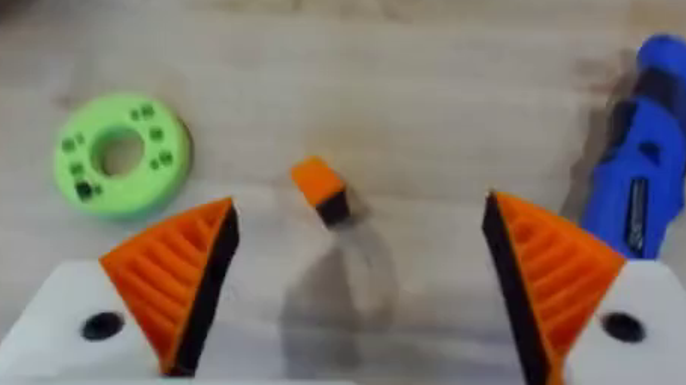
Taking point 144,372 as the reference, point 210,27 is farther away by 30 cm.
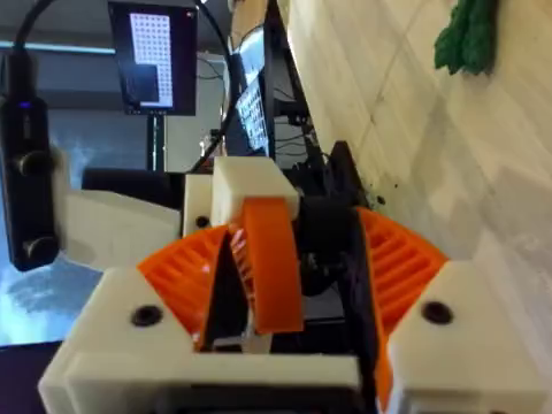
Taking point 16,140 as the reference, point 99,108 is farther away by 320 cm.
